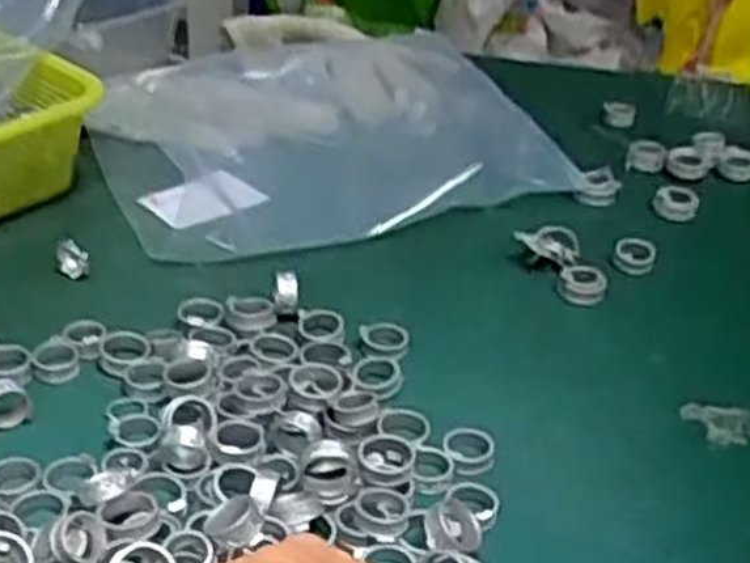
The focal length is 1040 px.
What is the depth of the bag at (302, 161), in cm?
74.0
